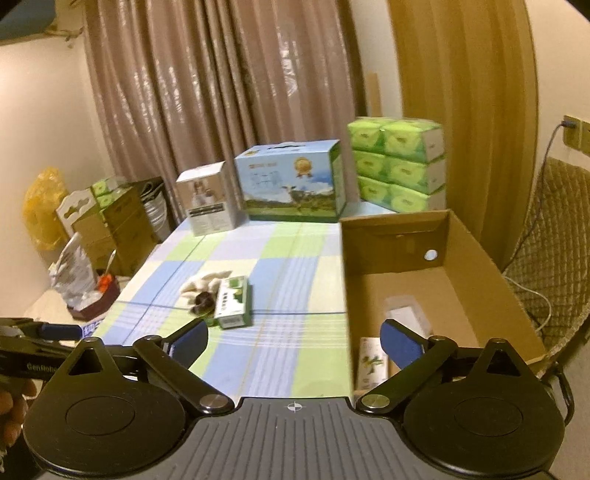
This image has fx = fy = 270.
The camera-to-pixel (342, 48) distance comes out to 1152 mm.
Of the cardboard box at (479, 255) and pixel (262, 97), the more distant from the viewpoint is pixel (262, 97).
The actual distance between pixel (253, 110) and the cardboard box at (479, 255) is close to 1472 mm.
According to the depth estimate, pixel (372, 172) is 733 mm from the camera.
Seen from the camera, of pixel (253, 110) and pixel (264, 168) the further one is pixel (253, 110).
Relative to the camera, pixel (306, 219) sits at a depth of 755 mm.
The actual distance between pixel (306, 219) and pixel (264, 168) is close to 178 mm.
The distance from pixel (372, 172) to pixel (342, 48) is 963 mm.
